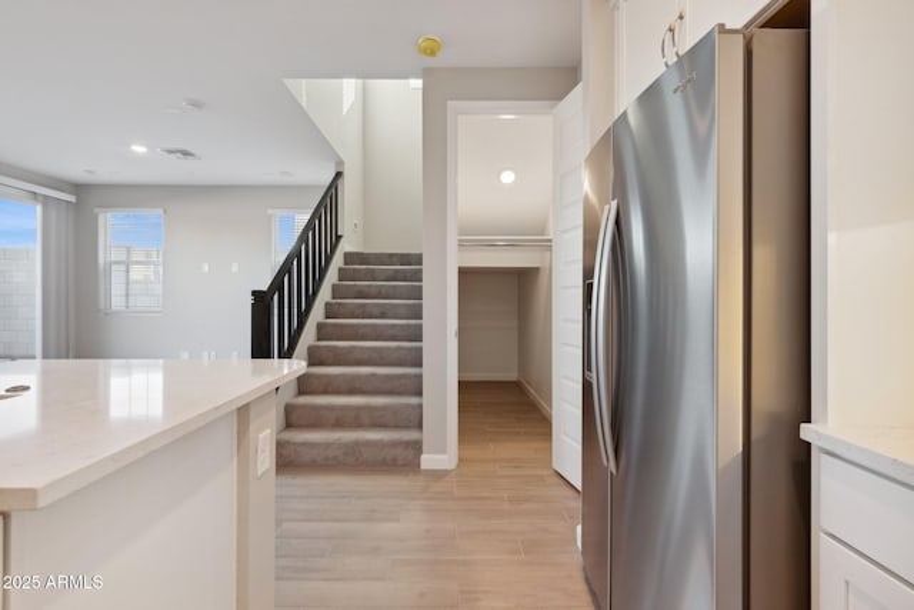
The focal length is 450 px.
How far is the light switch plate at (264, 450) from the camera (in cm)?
121.4
